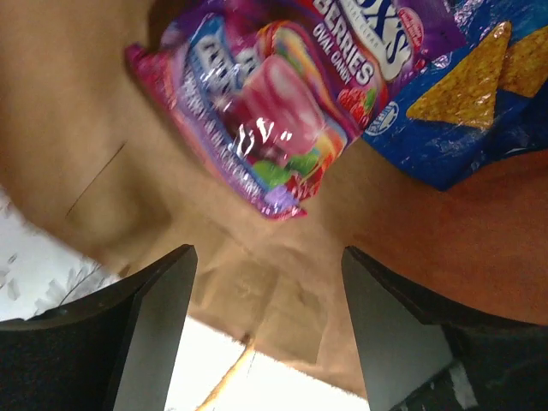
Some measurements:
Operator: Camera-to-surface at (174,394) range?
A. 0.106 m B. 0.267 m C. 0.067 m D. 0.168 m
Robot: D. 0.168 m
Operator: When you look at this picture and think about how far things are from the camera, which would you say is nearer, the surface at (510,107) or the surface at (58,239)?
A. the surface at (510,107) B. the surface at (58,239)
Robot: B. the surface at (58,239)
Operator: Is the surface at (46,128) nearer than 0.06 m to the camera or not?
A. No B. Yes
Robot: A. No
